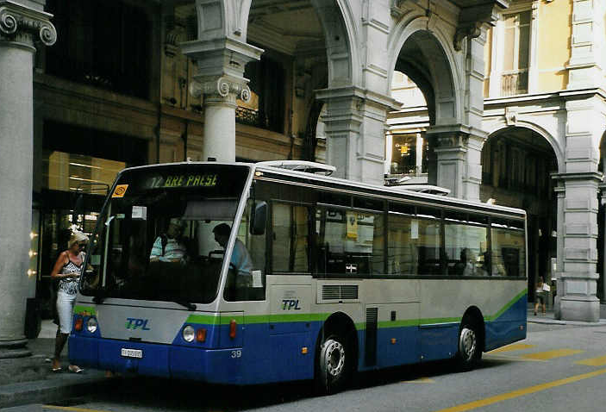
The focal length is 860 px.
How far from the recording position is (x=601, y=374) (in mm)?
14098

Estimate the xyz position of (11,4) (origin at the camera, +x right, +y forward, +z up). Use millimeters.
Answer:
(-3394, 10030, 2344)

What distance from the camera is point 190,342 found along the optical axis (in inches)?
359

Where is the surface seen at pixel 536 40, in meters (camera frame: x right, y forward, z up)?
(8.71, 32.37, 6.16)

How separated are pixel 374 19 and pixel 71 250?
379 inches

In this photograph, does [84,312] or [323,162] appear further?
[323,162]

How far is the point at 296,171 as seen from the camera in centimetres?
1081

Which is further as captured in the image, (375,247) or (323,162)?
(323,162)

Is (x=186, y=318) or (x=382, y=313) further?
(x=382, y=313)

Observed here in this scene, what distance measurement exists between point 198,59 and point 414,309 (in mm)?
5365

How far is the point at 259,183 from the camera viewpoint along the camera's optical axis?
9.78 m

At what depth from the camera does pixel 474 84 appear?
23.5 m

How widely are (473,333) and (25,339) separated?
7.62 metres

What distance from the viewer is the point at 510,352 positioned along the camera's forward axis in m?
18.2

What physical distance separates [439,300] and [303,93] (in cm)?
1244

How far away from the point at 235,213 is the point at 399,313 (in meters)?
3.92

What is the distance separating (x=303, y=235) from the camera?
10481mm

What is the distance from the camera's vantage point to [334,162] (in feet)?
59.3

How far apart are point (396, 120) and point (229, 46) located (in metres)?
21.4

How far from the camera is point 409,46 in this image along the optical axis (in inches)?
895

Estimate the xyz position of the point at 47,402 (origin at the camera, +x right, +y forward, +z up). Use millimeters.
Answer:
(-2884, 9672, -2216)

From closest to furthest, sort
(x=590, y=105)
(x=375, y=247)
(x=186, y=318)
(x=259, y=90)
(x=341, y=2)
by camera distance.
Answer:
(x=186, y=318), (x=375, y=247), (x=341, y=2), (x=259, y=90), (x=590, y=105)

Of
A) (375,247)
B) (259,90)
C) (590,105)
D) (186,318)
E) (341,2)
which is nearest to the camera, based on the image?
(186,318)
